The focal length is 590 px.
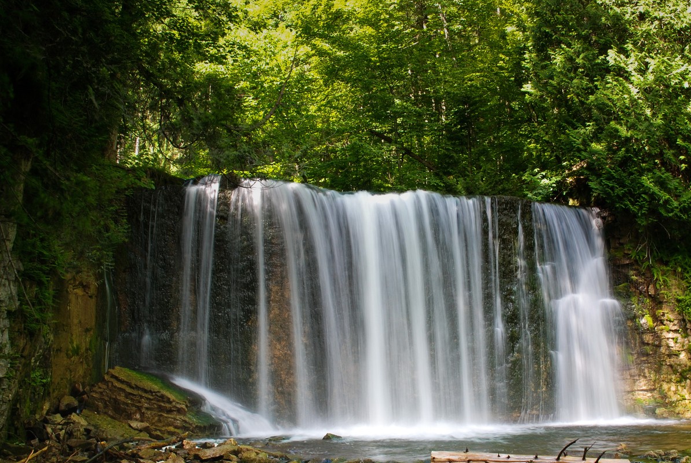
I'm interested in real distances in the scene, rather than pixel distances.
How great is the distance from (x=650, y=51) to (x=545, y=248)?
5.42 meters

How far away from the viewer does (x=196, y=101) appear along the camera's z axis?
24.0ft

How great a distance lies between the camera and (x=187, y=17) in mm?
9463

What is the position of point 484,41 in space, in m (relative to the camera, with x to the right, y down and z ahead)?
(4.57, -6.23, 19.50)

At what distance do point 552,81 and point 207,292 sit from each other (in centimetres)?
927

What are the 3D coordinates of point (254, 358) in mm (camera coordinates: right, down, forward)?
(-1588, 2226, 10421)

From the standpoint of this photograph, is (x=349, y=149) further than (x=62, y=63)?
Yes

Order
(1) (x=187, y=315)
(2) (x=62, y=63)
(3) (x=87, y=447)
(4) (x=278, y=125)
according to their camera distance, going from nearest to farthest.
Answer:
(2) (x=62, y=63)
(3) (x=87, y=447)
(1) (x=187, y=315)
(4) (x=278, y=125)

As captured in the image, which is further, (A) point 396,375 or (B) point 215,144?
(A) point 396,375

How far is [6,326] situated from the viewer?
636 cm

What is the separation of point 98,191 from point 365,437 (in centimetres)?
529

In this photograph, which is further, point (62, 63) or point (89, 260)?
point (89, 260)

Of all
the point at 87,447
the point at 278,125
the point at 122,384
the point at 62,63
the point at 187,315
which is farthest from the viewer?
the point at 278,125

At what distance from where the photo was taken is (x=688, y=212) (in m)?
12.2

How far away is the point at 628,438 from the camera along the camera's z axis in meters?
8.78

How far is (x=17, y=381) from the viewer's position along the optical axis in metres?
6.77

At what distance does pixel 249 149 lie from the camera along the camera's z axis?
7519 millimetres

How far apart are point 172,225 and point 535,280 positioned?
728 centimetres

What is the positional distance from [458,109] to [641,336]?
26.3 ft

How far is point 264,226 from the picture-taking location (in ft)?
36.4

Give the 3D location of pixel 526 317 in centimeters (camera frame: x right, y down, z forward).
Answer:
(370, 175, 1196)

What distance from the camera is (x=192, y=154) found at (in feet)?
25.1

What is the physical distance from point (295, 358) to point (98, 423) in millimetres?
3580
